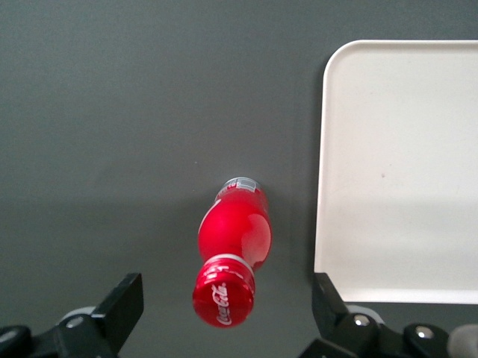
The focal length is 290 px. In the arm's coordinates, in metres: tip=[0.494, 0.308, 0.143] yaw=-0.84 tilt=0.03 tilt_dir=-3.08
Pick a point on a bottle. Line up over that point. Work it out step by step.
Bottle: pixel (233, 239)
Spot straight below the gripper: (224, 278)
Error right in the picture ≈ 0.005 m
Error up in the picture ≈ 0.016 m
Picture right, in the arm's axes = (cos(yaw), sin(yaw)) = (cos(-0.84), sin(-0.84)) = (0.667, -0.745)
Picture up, in the arm's axes = (-sin(yaw), cos(yaw)) = (0.745, 0.667)
Move = error right × picture right + error up × picture up = 0.005 × (0.667, -0.745) + 0.016 × (0.745, 0.667) = (0.015, 0.007) m
Goal = tip + move = (0.494, 0.308) + (0.015, 0.007) = (0.509, 0.315) m
Length of the move = √(0.015² + 0.007²) = 0.017 m
Lined up already (within 0.02 m)? 0.017 < 0.02, so yes
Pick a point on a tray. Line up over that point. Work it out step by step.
Tray: pixel (396, 164)
Spot straight below the gripper: (224, 278)
Error right in the picture ≈ 0.168 m
Error up in the picture ≈ 0.044 m
Picture right, in the arm's axes = (cos(yaw), sin(yaw)) = (cos(-0.84), sin(-0.84)) = (0.667, -0.745)
Picture up, in the arm's axes = (-sin(yaw), cos(yaw)) = (0.745, 0.667)
Move = error right × picture right + error up × picture up = 0.168 × (0.667, -0.745) + 0.044 × (0.745, 0.667) = (0.145, -0.096) m
Goal = tip + move = (0.494, 0.308) + (0.145, -0.096) = (0.639, 0.212) m
Length of the move = √(0.145² + (-0.096)²) = 0.174 m
Lined up already (within 0.02 m)? 0.174 ≥ 0.02, so no
